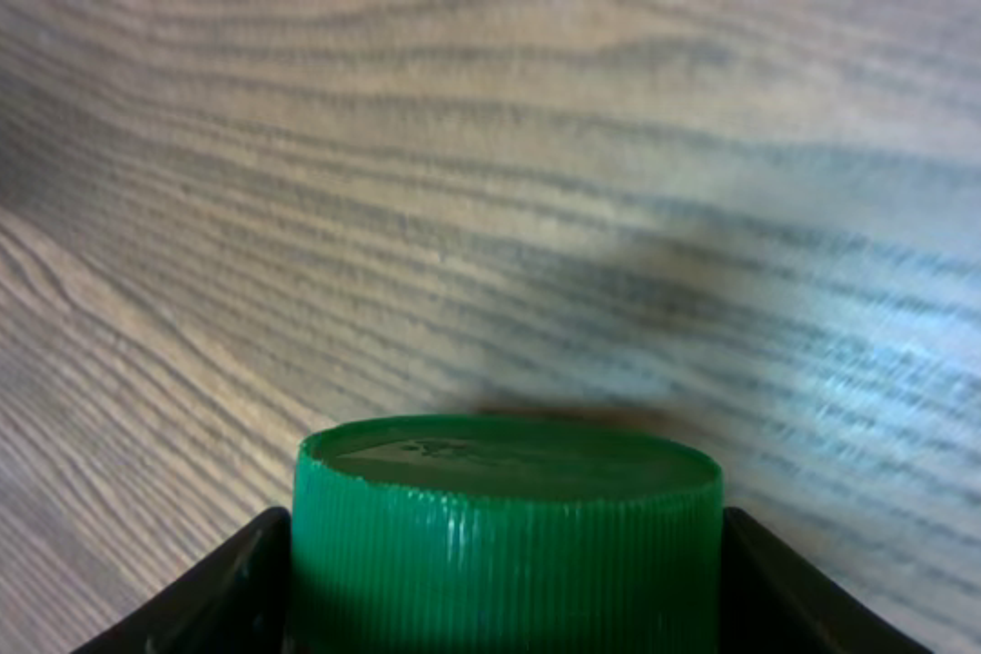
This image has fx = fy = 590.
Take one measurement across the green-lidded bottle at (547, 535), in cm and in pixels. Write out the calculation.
True size ~ 5.8 cm
Edge pixels: (293, 535), (720, 535)
Apparent size = 720 - 293 = 427 px
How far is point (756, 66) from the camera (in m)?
0.125
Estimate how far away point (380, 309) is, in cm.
14.8
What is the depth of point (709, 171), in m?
0.126
